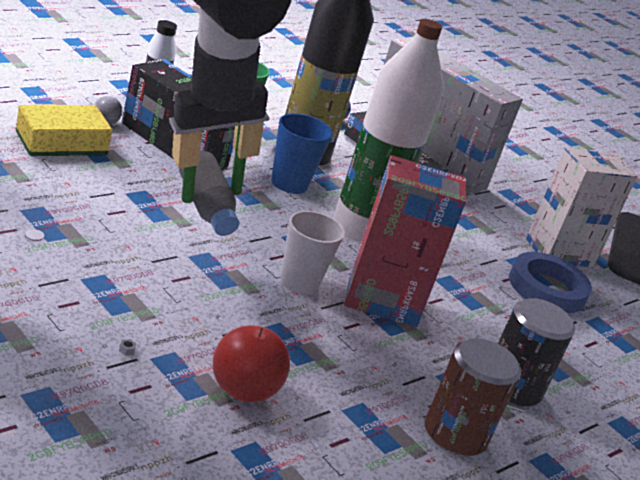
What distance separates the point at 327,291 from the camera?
1.372 meters

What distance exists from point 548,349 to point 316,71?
0.570 metres

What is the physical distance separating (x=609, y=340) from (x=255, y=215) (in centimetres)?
50.4

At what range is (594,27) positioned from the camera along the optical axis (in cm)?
268.1

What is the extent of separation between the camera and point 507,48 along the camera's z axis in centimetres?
236.7

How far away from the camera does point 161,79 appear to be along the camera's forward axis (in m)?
1.538

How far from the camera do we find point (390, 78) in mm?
1388

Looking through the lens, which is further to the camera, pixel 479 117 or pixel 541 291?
pixel 479 117

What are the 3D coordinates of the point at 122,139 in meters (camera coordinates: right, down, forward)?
(-0.284, -0.144, 1.563)

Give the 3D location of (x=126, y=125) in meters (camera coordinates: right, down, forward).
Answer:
(-0.284, -0.168, 1.597)

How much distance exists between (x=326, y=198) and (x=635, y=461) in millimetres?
576

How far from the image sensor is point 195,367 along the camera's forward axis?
1178mm

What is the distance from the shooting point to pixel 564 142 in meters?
2.000

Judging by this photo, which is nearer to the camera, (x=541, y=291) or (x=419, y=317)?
(x=419, y=317)

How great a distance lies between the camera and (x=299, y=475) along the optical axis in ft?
3.544

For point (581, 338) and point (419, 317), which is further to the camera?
point (581, 338)

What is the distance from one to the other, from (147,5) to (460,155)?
0.700 m
